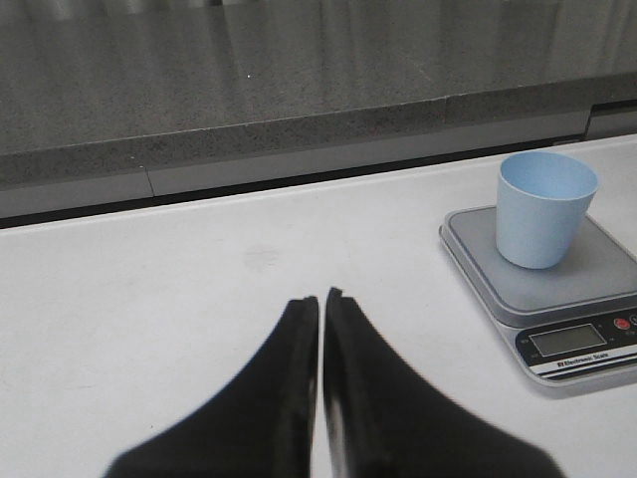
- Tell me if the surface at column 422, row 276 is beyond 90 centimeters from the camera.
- nope
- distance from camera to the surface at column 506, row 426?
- 35.3 centimeters
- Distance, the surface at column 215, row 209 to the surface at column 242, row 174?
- 5.7 centimeters
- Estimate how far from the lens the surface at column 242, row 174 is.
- 61.4 centimeters
